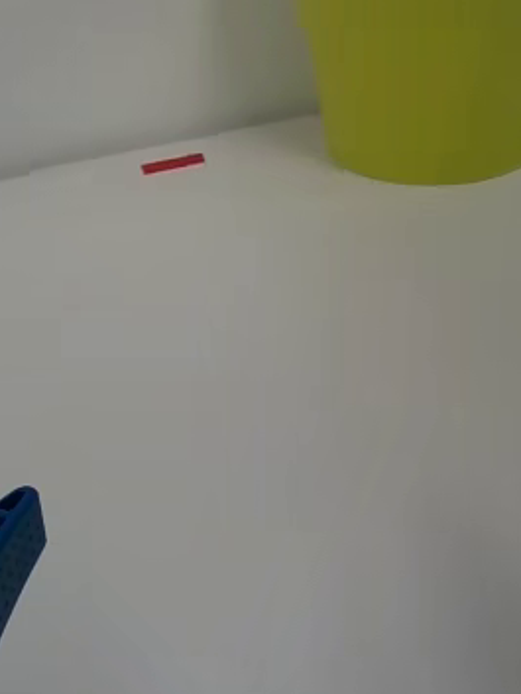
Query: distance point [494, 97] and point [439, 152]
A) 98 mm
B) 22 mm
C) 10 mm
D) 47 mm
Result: D
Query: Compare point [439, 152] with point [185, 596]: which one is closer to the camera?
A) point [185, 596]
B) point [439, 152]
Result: A
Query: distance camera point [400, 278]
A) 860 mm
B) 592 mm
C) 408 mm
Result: C
